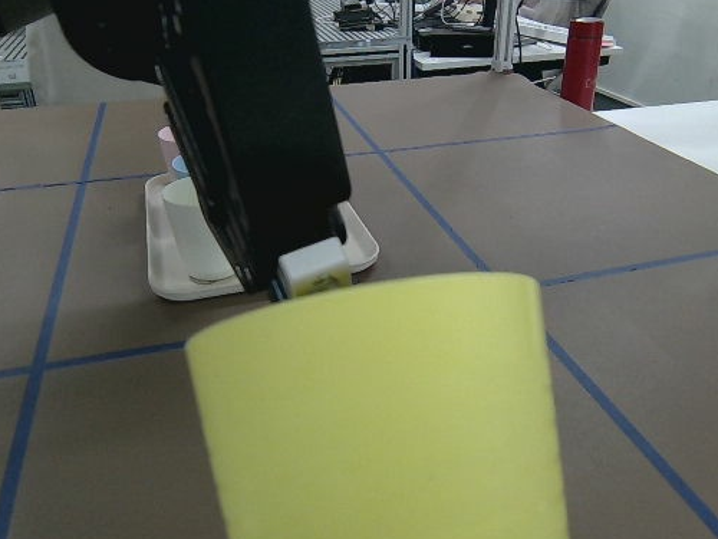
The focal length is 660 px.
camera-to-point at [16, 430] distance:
46.9 centimeters
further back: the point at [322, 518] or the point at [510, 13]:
the point at [510, 13]
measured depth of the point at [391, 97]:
121.2 centimeters
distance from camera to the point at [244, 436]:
13.6 centimeters
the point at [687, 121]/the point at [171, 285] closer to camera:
the point at [171, 285]
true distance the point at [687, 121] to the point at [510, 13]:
46.1 centimeters
